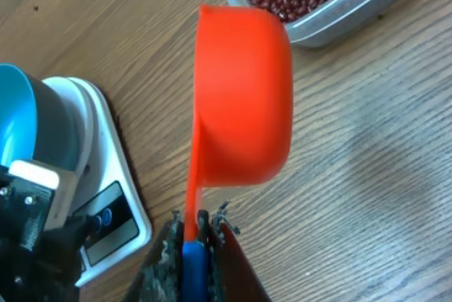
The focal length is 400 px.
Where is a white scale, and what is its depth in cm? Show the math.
Location: (107, 201)
Endpoints: (85, 80), (115, 263)
Size in the image = sqrt((115 - 85)^2 + (263 - 80)^2) = 185 px
Actual size ≈ 19.0 cm
Depth = focal length * actual size / size in the image = 400 * 19.0 / 185 = 41.1 cm
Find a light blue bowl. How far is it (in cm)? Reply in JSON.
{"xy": [9, 123], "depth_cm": 44.2}
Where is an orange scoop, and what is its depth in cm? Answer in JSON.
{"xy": [242, 132], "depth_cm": 9.6}
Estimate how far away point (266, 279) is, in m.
0.300
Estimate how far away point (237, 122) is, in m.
0.095
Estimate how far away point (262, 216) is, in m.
0.315
